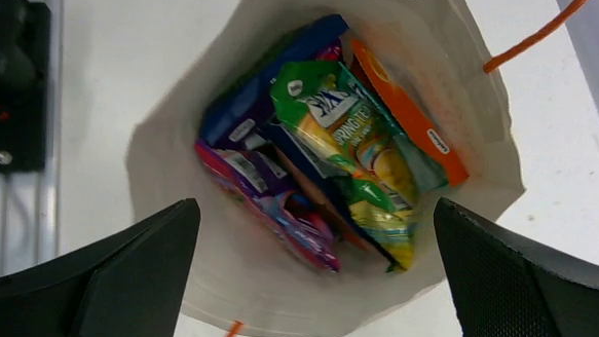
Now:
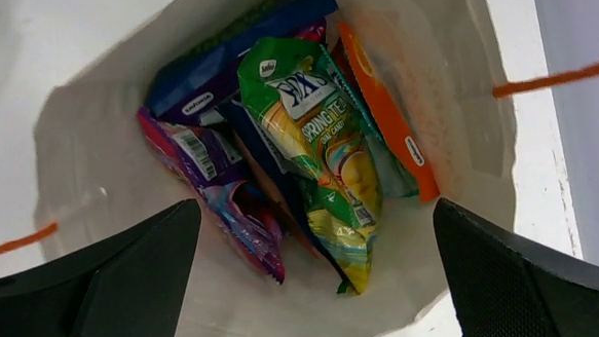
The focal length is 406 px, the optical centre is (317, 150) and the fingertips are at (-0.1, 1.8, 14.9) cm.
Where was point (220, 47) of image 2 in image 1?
[254, 78]
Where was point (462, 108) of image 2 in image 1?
[467, 90]
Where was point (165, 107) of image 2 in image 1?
[216, 136]
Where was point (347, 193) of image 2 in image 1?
[382, 184]
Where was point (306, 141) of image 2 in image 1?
[337, 144]
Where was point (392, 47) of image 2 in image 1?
[402, 53]
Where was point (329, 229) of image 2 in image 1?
[370, 218]
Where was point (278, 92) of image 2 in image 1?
[307, 106]
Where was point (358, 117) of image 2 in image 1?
[383, 120]
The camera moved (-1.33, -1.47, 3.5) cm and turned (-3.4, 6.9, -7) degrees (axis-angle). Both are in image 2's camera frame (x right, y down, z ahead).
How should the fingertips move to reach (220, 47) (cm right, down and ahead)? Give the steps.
Same point in image 1: (254, 78)
Lens distortion: small
Without the rotation = (254, 78) rotated by (3.4, -6.9, 7) degrees = (213, 40)
Disparity in x = 213 - 220 = -7 px, too small to triangulate
Depth: about 25.9 cm
Right of the camera = (x - centre x) * depth / focal length = (220 - 317) * 25.9 / 406 = -6.2 cm
Down from the camera = (y - centre y) * depth / focal length = (47 - 150) * 25.9 / 406 = -6.6 cm
Offset = (right, down, depth) - fingertips = (-6.2, -6.6, 25.9) - (-0.1, 1.8, 14.9) = (-6.1, -8.4, 11.0) cm
Between the fingers? no
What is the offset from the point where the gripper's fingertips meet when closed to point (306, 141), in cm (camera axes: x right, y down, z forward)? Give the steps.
Same point in image 1: (337, 144)
Lens distortion: small
Without the rotation = (337, 144) rotated by (3.4, -6.9, 7) degrees = (290, 119)
Disparity in y = 119 - 141 = -22 px
Pixels from centre = 119 - 150 = -31 px
Depth = (focal length * move down - pixels from centre * move ahead) / disparity = (406 * (-1.47) - (-31) * 3.5) / (-22) = (-596.82 - (-108.5)) / (-22) = -488.32 / (-22) = 22.2 cm
Right of the camera = (x - centre x) * depth / focal length = (306 - 317) * 22.2 / 406 = -0.6 cm
Down from the camera = (y - centre y) * depth / focal length = (141 - 150) * 22.2 / 406 = -0.5 cm
Offset = (right, down, depth) - fingertips = (-0.6, -0.5, 22.2) - (-0.1, 1.8, 14.9) = (-0.5, -2.3, 7.3) cm
Between the fingers? no
